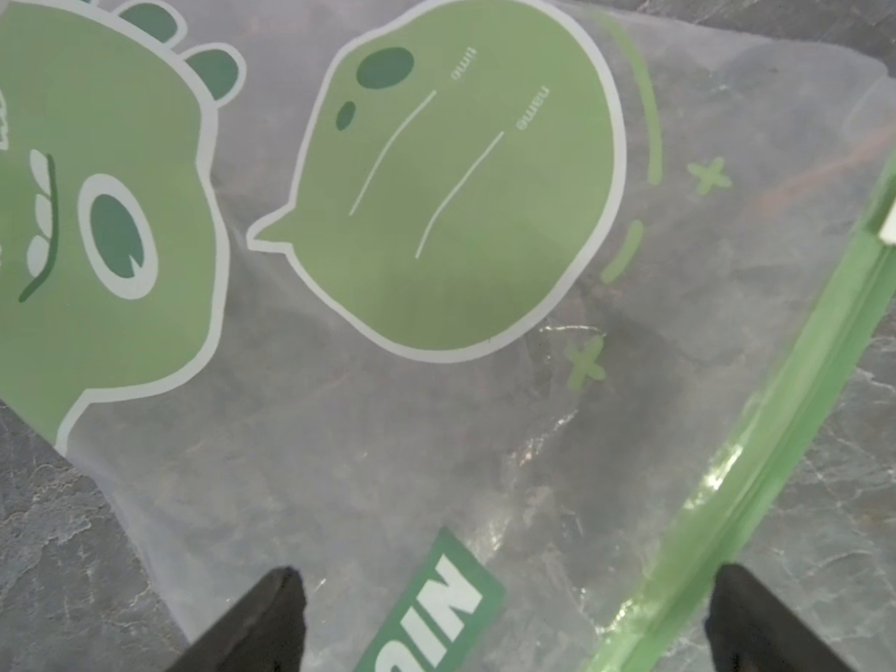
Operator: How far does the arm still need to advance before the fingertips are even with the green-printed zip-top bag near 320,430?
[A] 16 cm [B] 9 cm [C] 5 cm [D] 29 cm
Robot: [B]
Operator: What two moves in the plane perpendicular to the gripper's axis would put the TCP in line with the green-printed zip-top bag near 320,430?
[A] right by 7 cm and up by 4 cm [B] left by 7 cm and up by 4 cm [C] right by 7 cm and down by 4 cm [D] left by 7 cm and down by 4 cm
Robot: [D]
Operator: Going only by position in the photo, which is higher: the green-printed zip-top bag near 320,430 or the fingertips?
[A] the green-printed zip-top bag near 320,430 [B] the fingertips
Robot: [A]
